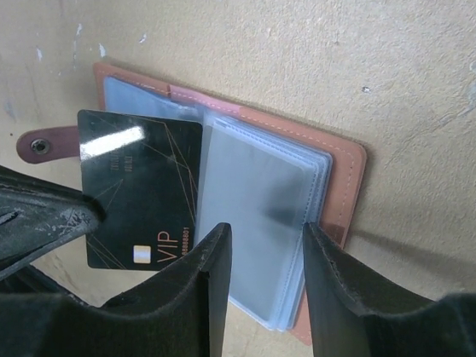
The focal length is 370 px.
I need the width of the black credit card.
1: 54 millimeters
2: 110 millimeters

1

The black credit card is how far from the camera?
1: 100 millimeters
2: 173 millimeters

2

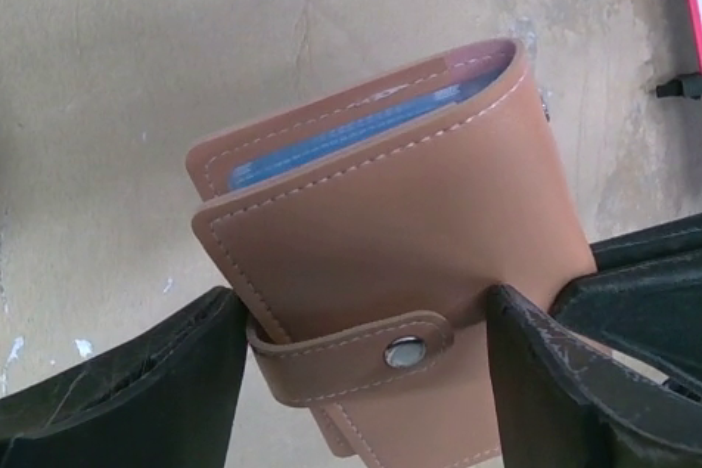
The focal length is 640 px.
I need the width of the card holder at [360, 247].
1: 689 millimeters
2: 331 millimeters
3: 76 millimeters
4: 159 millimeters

3

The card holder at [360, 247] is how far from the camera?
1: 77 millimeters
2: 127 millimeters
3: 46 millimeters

2

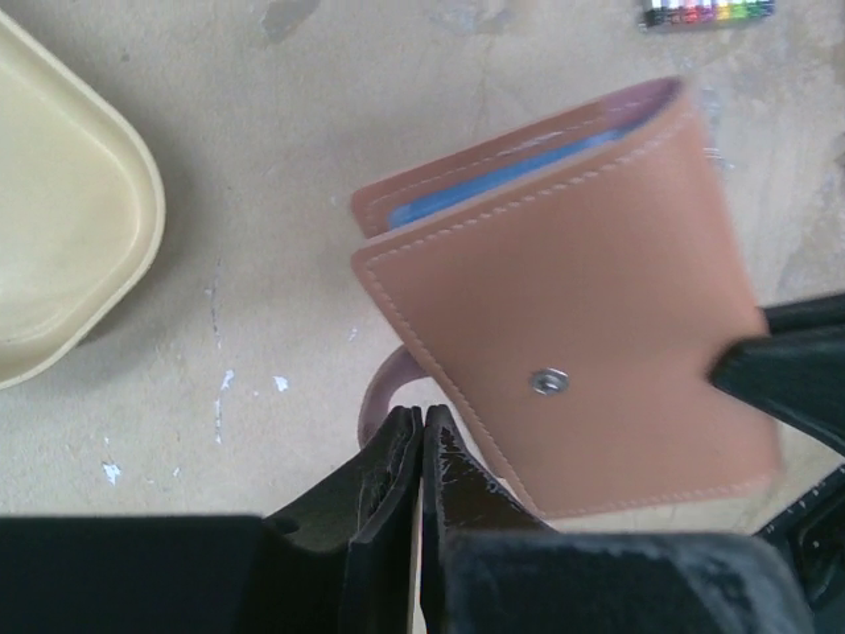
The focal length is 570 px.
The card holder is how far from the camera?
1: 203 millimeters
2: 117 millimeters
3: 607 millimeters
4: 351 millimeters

2

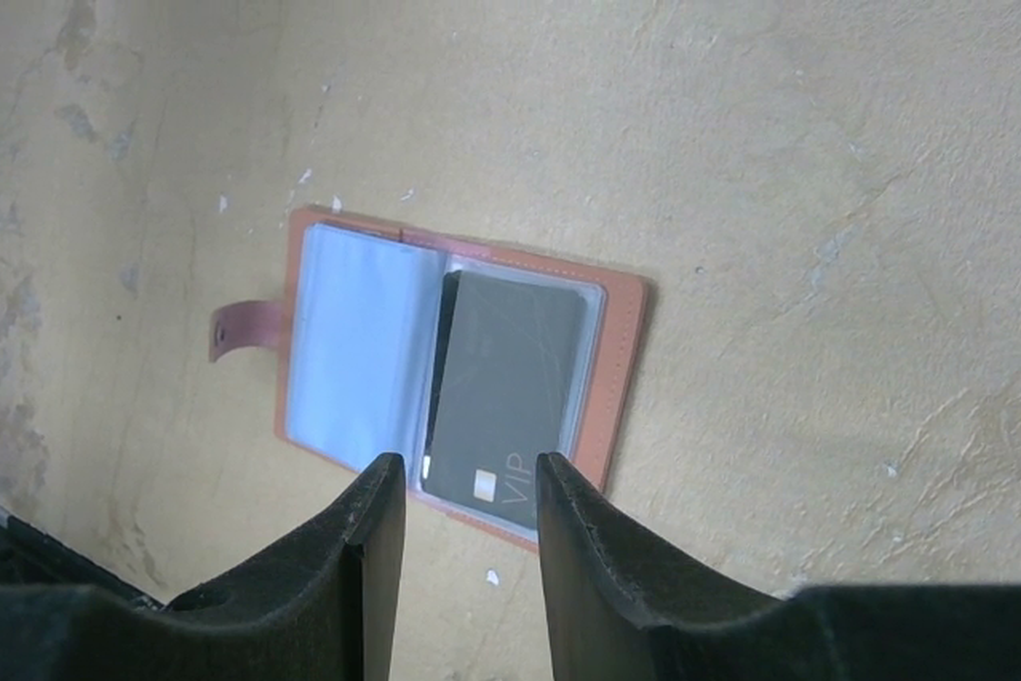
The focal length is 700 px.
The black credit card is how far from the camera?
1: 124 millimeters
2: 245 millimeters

2

